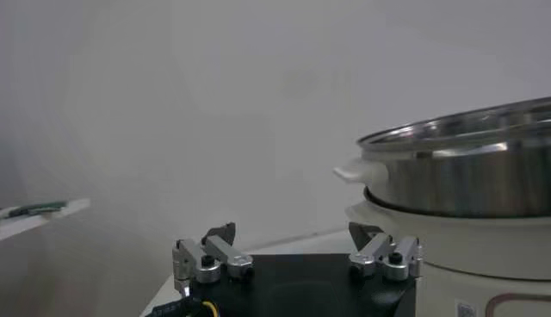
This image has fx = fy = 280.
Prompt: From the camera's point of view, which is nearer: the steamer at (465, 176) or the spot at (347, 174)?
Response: The steamer at (465, 176)

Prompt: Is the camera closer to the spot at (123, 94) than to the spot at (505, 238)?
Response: Nope

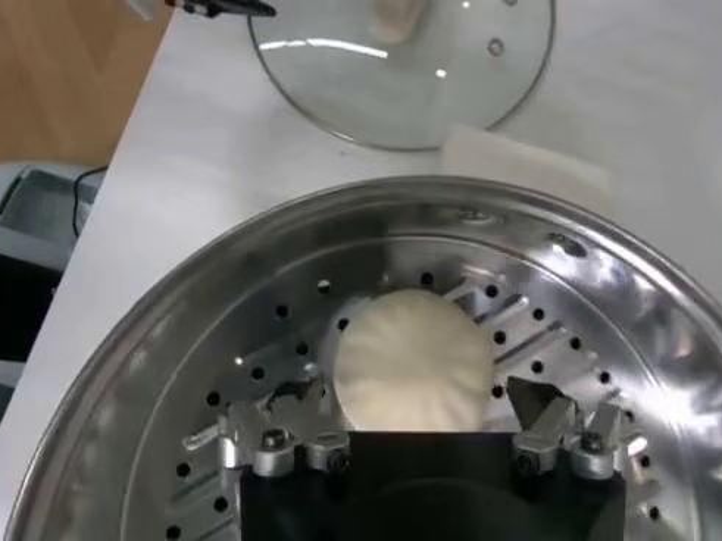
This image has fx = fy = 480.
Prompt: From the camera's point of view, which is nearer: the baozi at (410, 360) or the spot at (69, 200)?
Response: The baozi at (410, 360)

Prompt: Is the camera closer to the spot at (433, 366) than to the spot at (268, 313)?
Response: Yep

